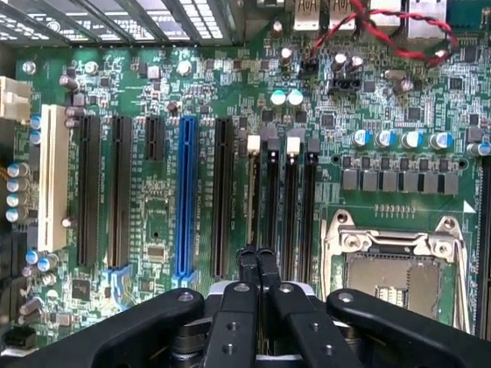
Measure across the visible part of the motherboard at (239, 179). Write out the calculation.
Actual size ≈ 26.7 cm
Edge pixels: (17, 187), (482, 172)
Size in the image = √((482 − 17)² + (187 − 172)²) = 465 px
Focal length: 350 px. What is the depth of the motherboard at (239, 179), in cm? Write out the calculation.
Distance = focal length × actual size ÷ size in the image = 350 × 26.7 ÷ 465 = 20.1 cm
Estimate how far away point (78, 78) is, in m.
0.211
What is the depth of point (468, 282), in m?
0.183
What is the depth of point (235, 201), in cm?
19.9
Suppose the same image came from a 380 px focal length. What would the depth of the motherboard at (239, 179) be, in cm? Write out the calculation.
Distance = focal length × actual size ÷ size in the image = 380 × 26.7 ÷ 465 = 21.8 cm
